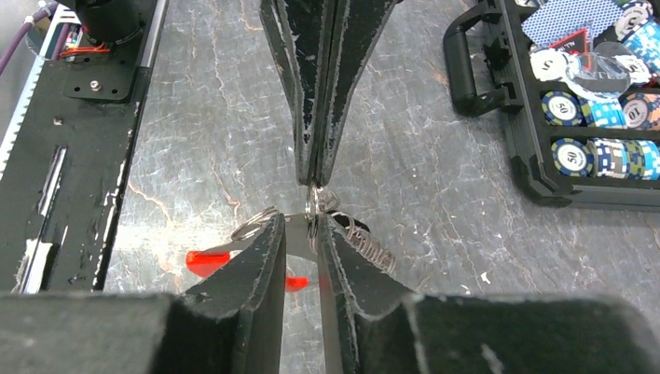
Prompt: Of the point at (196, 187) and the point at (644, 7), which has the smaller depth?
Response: The point at (196, 187).

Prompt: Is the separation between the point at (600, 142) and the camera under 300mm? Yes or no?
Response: No.

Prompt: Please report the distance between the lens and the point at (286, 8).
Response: ~112mm.

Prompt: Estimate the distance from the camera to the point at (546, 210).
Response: ~425mm.

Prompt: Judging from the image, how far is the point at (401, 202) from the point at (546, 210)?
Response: ~151mm.

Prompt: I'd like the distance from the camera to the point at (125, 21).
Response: ~417mm.

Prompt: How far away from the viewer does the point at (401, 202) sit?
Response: ~410mm.

